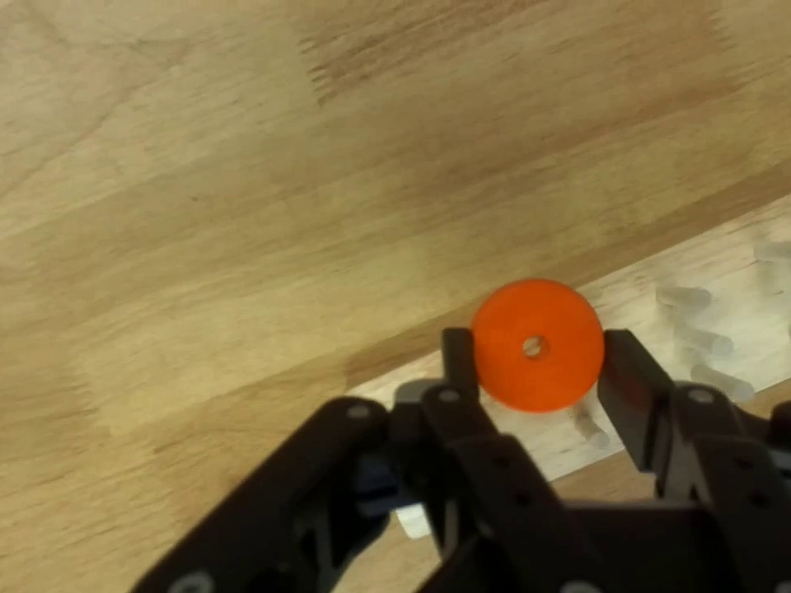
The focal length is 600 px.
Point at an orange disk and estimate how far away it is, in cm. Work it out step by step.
Location: (535, 324)
Opposite edges: (531, 279), (546, 411)
Span in the image = √((546 - 531)² + (411 - 279)²) = 133 px
Physical span ≈ 3.5 cm
Distance from the camera = focal length · physical span / span in the image = 600 · 3.5 / 133 = 15.8 cm
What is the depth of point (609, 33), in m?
0.198
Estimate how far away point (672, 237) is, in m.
0.202
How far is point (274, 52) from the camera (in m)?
0.200
